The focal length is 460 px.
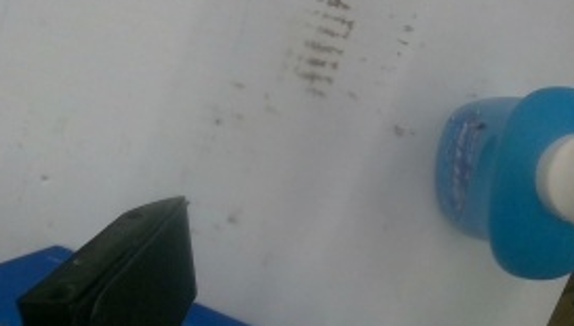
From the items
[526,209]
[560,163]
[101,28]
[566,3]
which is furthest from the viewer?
[101,28]

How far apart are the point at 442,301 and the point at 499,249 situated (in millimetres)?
169

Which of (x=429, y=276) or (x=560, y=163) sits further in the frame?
(x=429, y=276)

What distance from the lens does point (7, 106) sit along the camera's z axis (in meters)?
0.387

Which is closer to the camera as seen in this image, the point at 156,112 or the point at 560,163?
the point at 560,163

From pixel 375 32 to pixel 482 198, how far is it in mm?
179

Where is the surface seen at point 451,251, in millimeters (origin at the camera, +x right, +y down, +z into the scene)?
(125, 67, 334)

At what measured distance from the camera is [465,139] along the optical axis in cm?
24.6

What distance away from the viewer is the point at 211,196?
363 mm

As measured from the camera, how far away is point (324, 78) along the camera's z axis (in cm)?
34.4

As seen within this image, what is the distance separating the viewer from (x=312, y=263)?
352 millimetres

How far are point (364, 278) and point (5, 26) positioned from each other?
0.339 m

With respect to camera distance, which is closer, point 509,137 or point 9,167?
point 509,137

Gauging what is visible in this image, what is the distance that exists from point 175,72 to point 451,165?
21.7 centimetres

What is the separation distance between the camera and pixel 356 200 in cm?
34.4

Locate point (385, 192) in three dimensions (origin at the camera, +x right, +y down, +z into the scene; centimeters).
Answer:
(7.5, 2.2, 34.0)

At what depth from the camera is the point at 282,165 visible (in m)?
0.352

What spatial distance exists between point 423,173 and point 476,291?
0.329 feet

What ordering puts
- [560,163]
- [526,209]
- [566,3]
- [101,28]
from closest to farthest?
1. [560,163]
2. [526,209]
3. [566,3]
4. [101,28]

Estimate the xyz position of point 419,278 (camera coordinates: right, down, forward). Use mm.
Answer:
(102, 89, 339)

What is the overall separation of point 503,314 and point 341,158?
6.85 inches

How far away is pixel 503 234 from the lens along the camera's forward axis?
7.13 inches

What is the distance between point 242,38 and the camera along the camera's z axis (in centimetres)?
35.3
